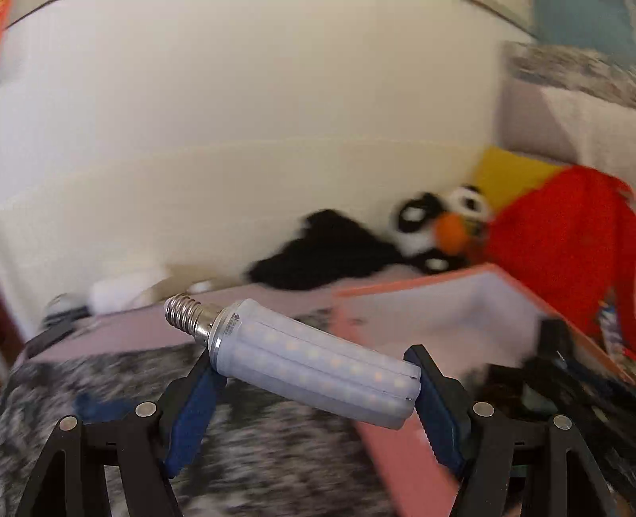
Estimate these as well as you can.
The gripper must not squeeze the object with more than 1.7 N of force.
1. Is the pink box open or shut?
Open at the top.
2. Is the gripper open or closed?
The gripper is closed around a light bulb.
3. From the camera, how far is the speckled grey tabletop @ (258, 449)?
roughly 27.2cm
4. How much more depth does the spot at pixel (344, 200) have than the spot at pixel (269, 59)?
roughly 20.6cm
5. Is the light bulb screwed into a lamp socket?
No, it isn't.
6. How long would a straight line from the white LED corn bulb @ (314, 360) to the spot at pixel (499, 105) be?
roughly 105.9cm
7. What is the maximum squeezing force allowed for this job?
1.7 N
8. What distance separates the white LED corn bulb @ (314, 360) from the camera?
roughly 9.0cm
